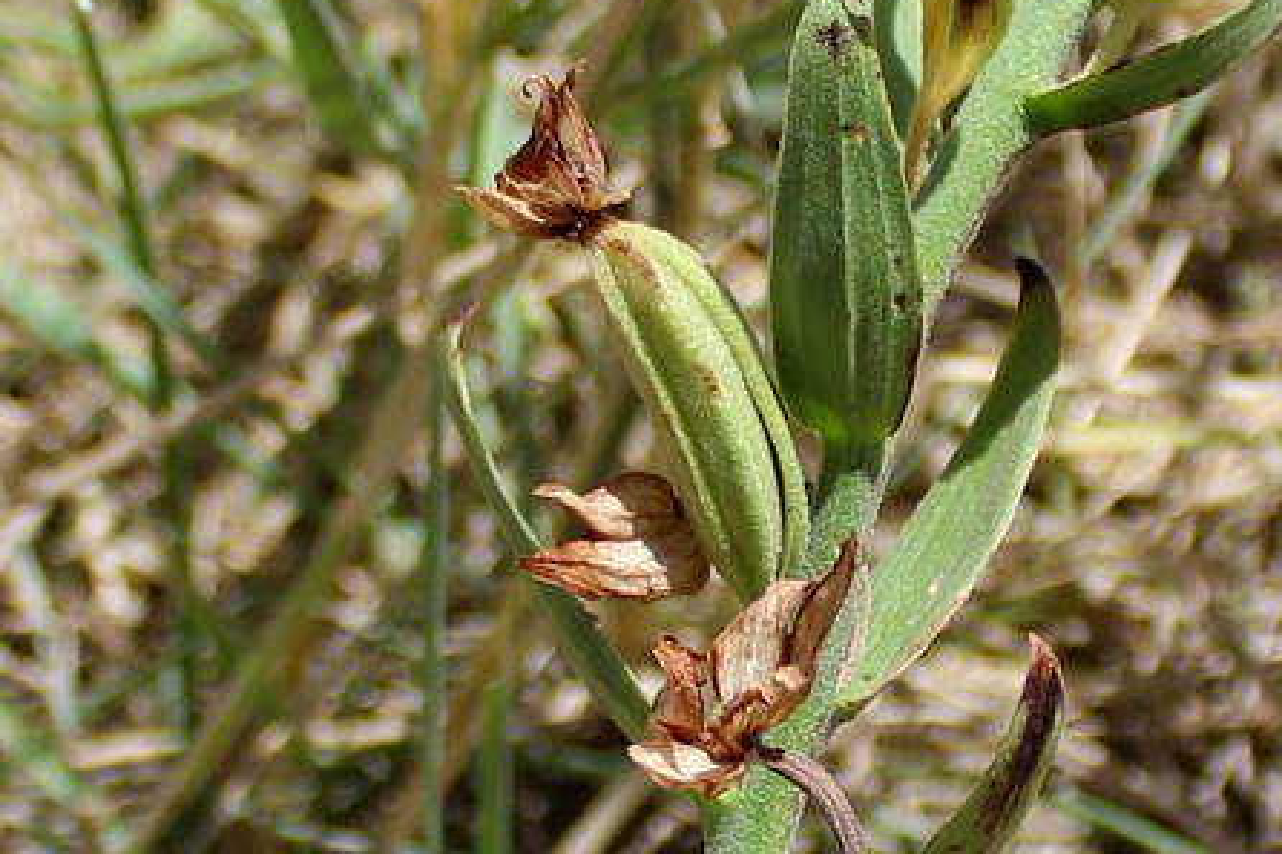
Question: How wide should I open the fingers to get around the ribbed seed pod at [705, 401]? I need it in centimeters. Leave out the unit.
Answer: 0.7

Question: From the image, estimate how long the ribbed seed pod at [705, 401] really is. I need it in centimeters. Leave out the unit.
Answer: 2.1

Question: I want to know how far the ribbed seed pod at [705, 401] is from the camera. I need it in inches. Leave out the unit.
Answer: 10.0

